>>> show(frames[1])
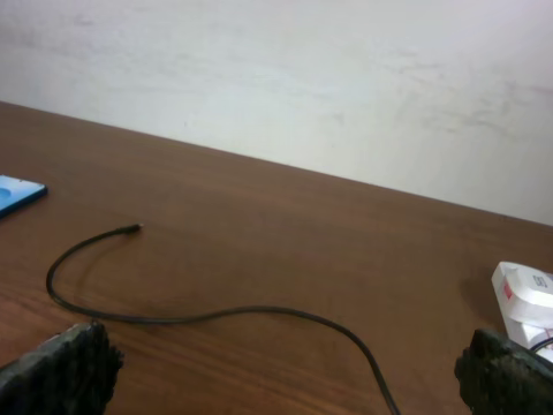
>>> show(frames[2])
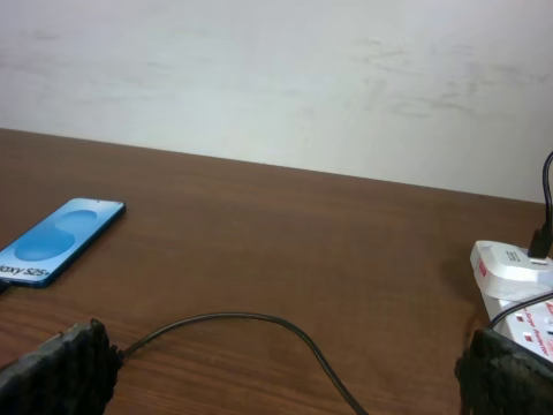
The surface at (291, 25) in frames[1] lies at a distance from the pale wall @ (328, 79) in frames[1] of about 96 mm.
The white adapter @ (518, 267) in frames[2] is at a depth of 323 mm.
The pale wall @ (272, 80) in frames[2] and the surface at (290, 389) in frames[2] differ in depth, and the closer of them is the surface at (290, 389) in frames[2].
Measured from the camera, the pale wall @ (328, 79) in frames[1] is 566 mm away.
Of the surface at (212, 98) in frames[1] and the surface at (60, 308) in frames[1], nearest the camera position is the surface at (60, 308) in frames[1].
